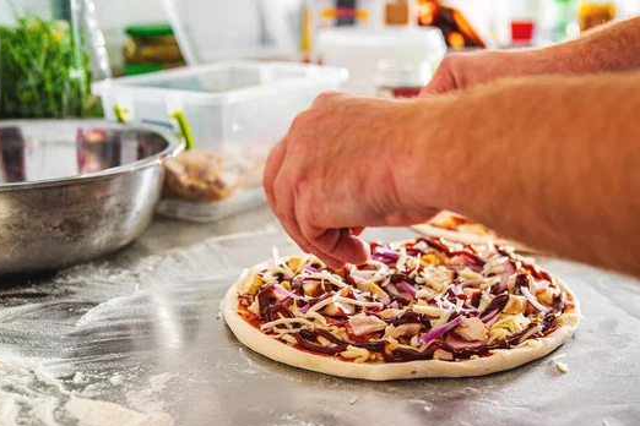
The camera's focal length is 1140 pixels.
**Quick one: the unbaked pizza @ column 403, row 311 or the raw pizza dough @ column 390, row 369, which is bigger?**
The unbaked pizza

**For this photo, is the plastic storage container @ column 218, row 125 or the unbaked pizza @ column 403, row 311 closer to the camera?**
The unbaked pizza

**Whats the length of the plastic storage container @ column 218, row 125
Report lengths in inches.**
10.8 inches

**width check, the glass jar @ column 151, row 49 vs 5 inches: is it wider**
No

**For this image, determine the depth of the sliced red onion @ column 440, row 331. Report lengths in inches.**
37.8 inches

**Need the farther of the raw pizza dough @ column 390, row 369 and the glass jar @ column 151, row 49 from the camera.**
The glass jar

